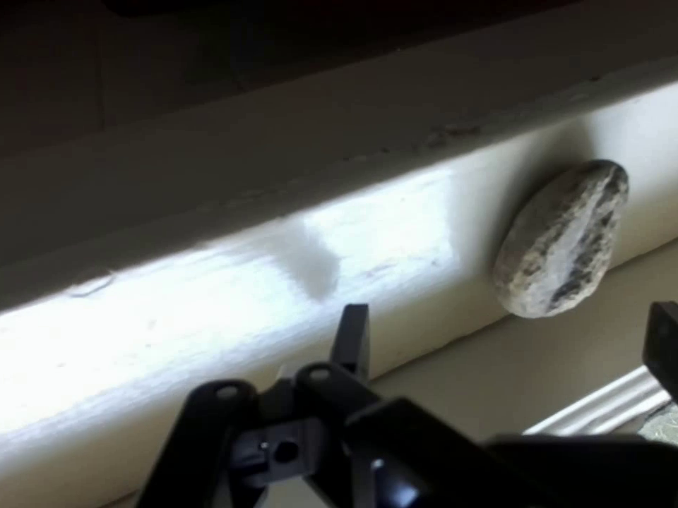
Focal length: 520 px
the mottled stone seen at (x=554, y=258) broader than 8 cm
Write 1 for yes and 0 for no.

0

